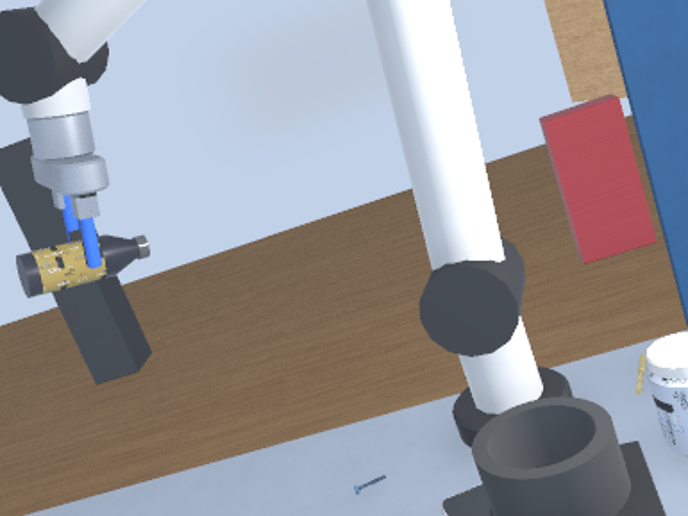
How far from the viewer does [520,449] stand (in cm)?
59.4

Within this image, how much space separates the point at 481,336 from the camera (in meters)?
0.80

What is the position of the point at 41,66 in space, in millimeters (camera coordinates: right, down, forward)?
(-327, -207, 838)

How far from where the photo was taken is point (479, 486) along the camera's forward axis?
783mm

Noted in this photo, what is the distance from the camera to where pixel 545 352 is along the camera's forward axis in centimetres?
247.9

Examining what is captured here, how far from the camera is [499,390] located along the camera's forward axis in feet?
2.74

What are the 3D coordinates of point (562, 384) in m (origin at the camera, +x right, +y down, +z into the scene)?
(0.237, 0.138, 0.857)

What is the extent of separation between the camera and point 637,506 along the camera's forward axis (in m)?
0.52

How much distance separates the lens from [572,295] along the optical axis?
2.81 m

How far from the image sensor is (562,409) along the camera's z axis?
579mm

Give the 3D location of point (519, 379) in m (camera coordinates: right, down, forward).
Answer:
(0.185, 0.128, 0.832)

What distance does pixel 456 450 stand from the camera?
87.3 cm
